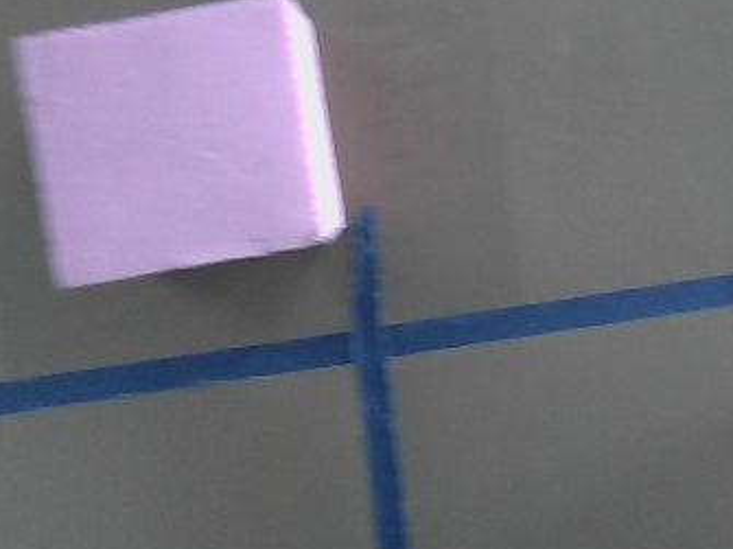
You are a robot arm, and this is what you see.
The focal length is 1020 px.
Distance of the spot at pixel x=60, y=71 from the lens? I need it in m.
0.24 meters
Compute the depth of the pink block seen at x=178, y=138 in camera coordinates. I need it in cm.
24 centimeters
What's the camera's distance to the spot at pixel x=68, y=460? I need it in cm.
31 centimeters
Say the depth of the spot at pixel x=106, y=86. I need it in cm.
24 centimeters
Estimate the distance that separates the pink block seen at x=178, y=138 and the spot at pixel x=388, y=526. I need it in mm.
137 millimeters
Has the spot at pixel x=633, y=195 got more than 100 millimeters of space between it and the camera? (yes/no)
yes
